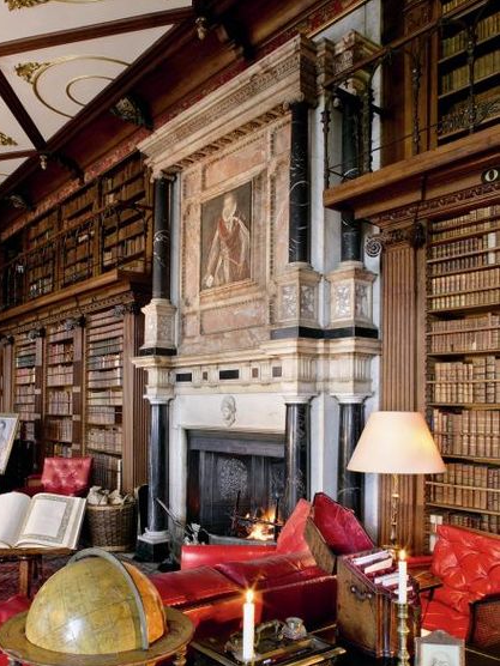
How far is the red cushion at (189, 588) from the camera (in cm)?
209.4
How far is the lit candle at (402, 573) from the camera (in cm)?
180.6
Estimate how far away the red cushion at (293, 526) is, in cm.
361.3
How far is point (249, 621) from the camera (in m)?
1.358
